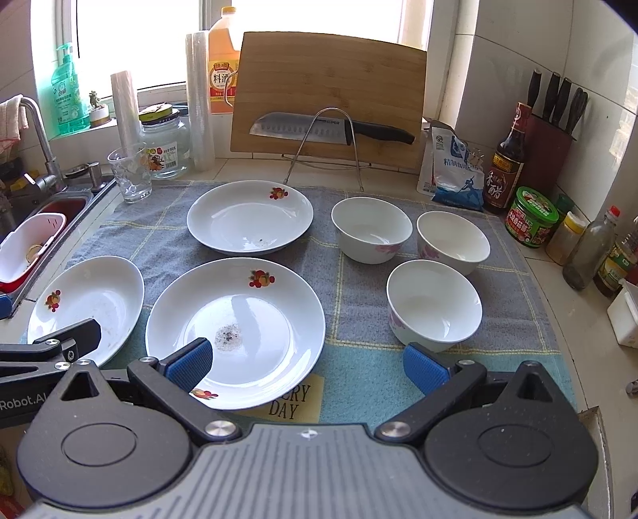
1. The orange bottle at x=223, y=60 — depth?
472 millimeters
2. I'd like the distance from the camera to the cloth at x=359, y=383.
275 millimeters
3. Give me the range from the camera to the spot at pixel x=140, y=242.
403 millimeters
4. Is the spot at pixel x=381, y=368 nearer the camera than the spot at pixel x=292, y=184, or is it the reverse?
The spot at pixel x=381, y=368
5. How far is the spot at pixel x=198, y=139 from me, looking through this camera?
533 millimeters
